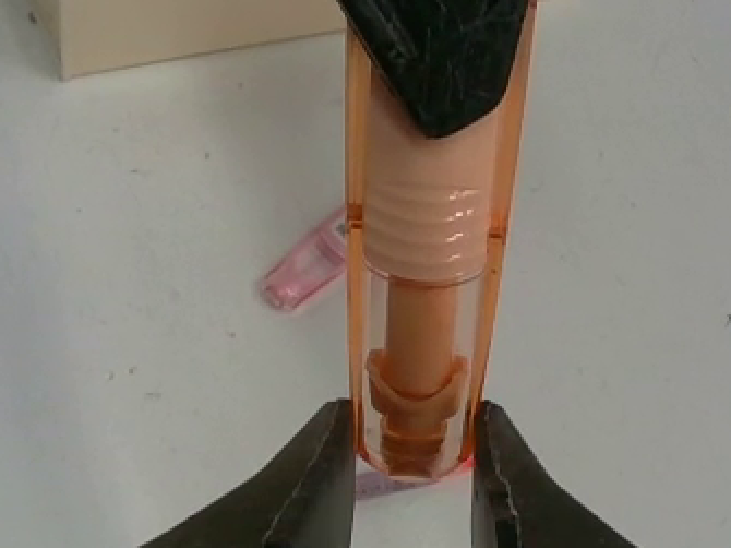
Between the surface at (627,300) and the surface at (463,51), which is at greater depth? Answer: The farther one is the surface at (627,300).
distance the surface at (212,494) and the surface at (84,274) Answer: The distance is about 11.3 cm.
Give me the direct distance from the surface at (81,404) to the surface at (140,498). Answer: About 4.7 cm.
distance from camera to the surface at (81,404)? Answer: Maybe 36.5 cm.
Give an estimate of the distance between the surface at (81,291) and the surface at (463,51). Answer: approx 30.9 cm
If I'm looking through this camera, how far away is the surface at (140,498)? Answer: It's 35.4 cm away.
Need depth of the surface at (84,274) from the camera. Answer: Estimated at 39.0 cm.
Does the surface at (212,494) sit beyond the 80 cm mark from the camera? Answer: no
